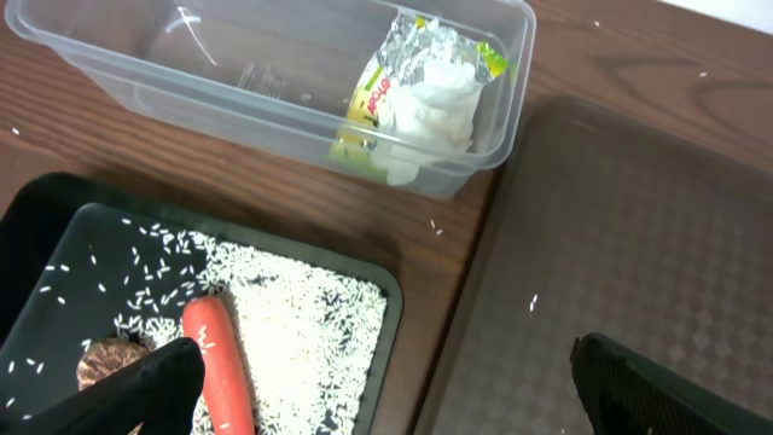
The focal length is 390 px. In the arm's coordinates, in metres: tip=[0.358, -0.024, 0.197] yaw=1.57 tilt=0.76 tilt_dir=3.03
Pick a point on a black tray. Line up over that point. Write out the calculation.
Black tray: at (60, 227)
Going straight down, the gripper lands at: (358, 345)
Error right in the image ≈ -0.224 m
Error up in the image ≈ 0.081 m
Image right, in the arm's axes = (cos(yaw), sin(yaw)) = (cos(1.57), sin(1.57)) = (0.001, 1.000)
Image up, in the arm's axes = (-sin(yaw), cos(yaw)) = (-1.000, 0.001)
Move = error right × image right + error up × image up = -0.224 × (0.001, 1.000) + 0.081 × (-1.000, 0.001) = (-0.081, -0.224) m
Target = tip + move = (0.358, -0.024) + (-0.081, -0.224) = (0.277, -0.248) m
Distance to move = √((-0.081)² + (-0.224)²) = 0.238 m
Lined up to begin with (within 0.02 m)? 0.238 ≥ 0.02, so no
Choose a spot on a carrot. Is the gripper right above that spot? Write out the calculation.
Carrot: at (208, 328)
Going straight down, the gripper lands at: (358, 345)
Error right in the image ≈ -0.099 m
Error up in the image ≈ 0.010 m
Image right, in the arm's axes = (cos(yaw), sin(yaw)) = (cos(1.57), sin(1.57)) = (0.001, 1.000)
Image up, in the arm's axes = (-sin(yaw), cos(yaw)) = (-1.000, 0.001)
Move = error right × image right + error up × image up = -0.099 × (0.001, 1.000) + 0.010 × (-1.000, 0.001) = (-0.010, -0.099) m
Target = tip + move = (0.358, -0.024) + (-0.010, -0.099) = (0.348, -0.123) m
Distance to move = √((-0.010)² + (-0.099)²) = 0.100 m
Lined up (within 0.02 m)? 0.100 ≥ 0.02, so no
